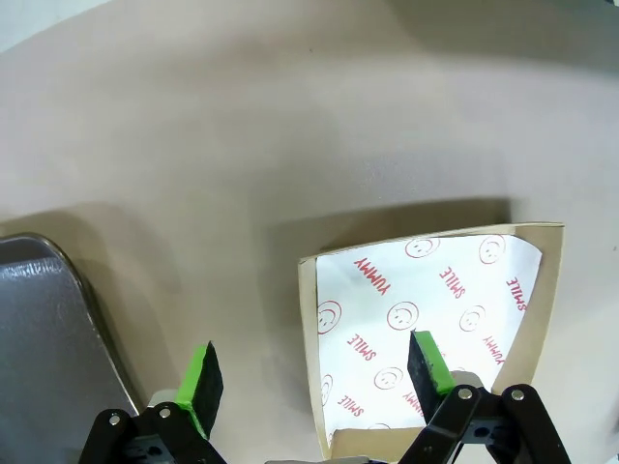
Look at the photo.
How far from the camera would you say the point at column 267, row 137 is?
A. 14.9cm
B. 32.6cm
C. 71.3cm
A
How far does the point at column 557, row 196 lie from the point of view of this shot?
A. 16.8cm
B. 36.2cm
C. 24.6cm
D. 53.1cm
A
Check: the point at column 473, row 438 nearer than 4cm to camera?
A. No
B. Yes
A
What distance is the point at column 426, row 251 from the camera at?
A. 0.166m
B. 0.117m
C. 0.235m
A
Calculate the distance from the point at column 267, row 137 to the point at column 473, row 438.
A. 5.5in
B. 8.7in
A
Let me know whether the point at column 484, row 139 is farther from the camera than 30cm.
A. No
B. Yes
A
